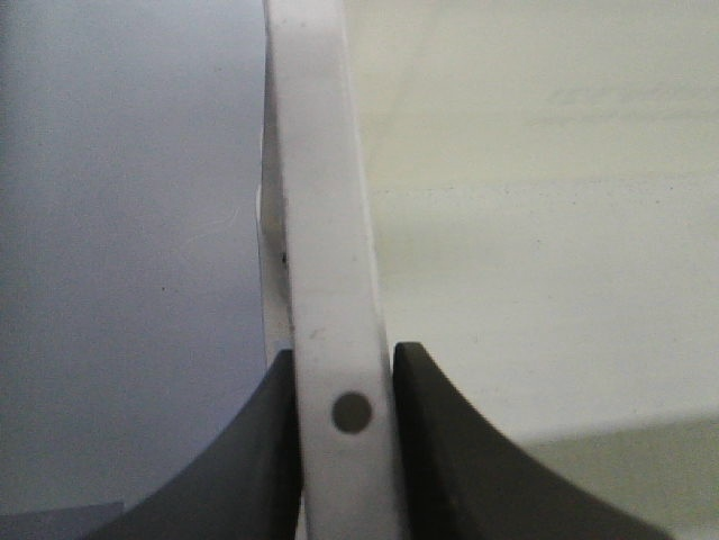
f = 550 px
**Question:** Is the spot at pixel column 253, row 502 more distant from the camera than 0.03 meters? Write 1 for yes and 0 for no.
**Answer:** 1

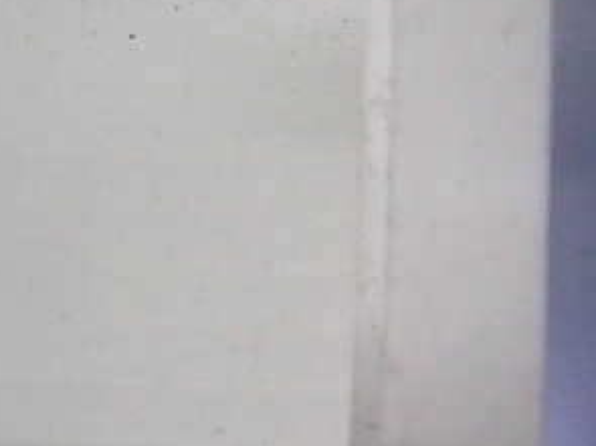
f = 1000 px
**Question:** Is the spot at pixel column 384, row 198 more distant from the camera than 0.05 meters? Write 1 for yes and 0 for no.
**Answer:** 1

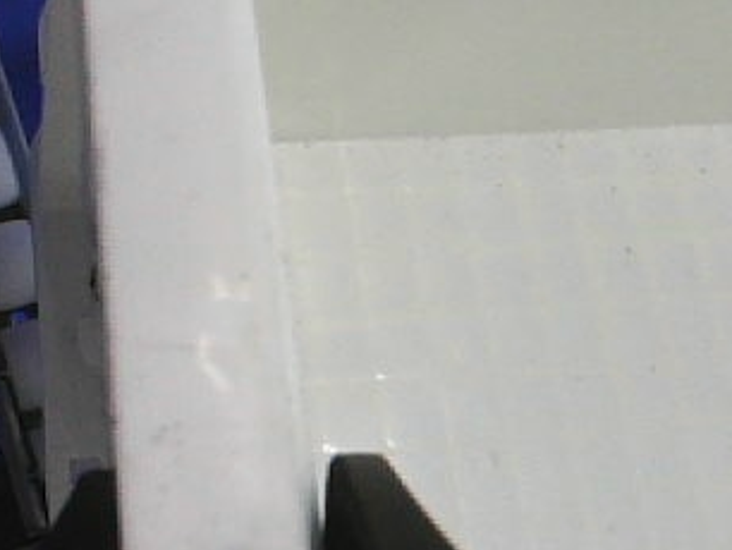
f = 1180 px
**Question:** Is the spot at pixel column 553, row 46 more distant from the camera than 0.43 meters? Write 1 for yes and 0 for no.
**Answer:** 0

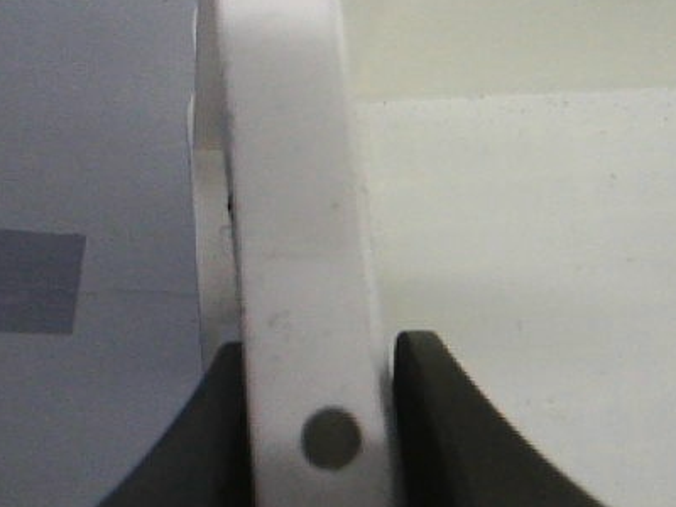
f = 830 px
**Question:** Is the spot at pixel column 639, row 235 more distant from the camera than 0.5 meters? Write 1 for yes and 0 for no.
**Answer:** 1

